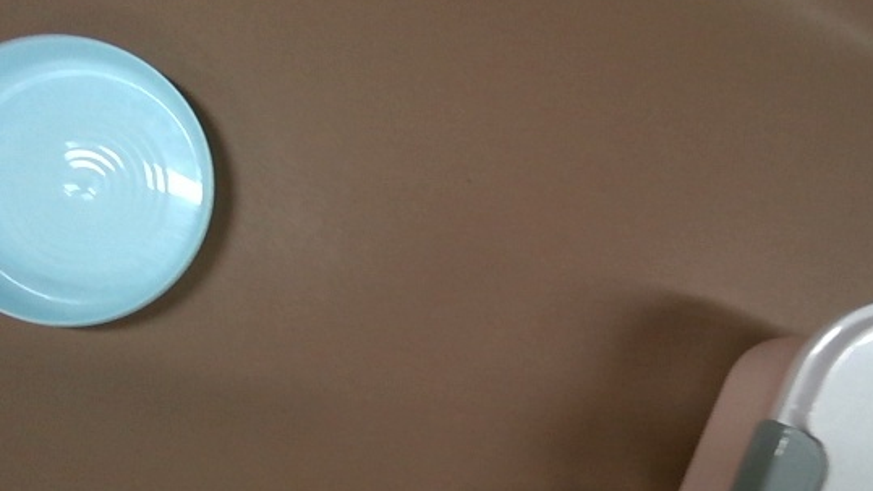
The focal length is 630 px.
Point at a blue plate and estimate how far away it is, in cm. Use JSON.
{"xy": [106, 161], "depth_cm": 41.2}
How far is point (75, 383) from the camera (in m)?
0.42
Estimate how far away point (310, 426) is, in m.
0.43
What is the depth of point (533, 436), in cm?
44.6
